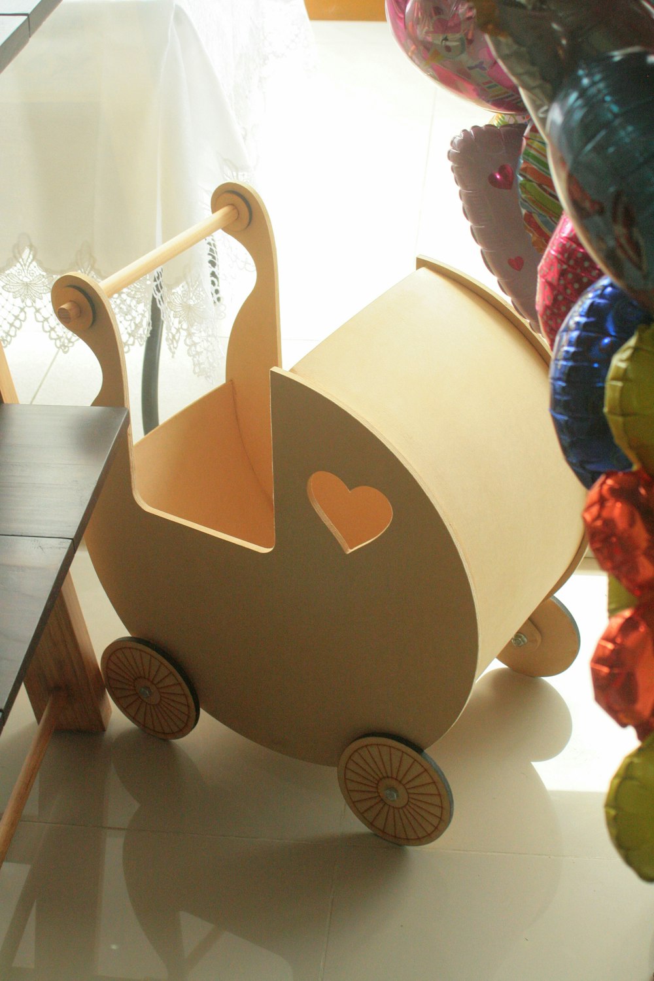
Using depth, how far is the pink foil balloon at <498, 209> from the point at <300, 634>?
Somewhere around 0.54 m.
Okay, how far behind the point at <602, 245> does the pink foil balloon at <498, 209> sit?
It's 0.44 m farther away.
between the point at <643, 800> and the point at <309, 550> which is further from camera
The point at <309, 550> is farther.
